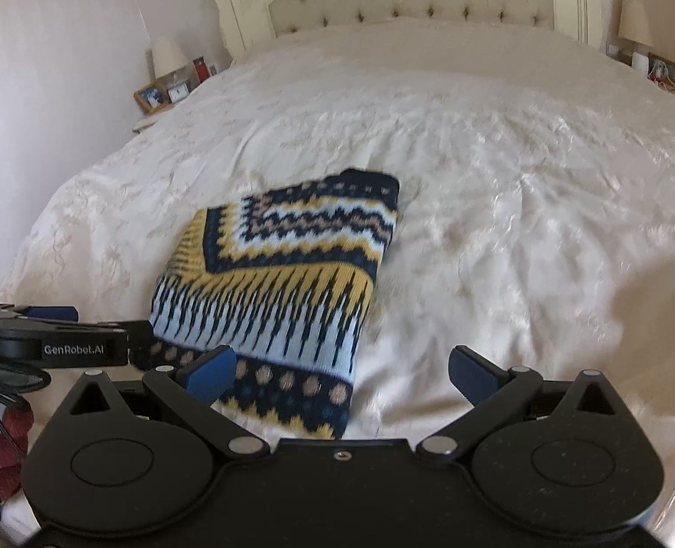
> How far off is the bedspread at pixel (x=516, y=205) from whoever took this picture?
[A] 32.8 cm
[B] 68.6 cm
A
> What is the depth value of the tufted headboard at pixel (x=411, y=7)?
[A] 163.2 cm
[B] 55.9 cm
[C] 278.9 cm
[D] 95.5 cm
D
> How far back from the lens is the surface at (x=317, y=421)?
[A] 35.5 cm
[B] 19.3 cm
B
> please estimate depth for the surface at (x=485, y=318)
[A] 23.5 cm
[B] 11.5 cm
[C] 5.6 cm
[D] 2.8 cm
A
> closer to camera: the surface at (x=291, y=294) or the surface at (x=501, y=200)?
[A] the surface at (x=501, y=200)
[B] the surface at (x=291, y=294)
B
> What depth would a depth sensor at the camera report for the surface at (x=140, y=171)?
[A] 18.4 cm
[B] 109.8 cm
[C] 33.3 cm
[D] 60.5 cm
D
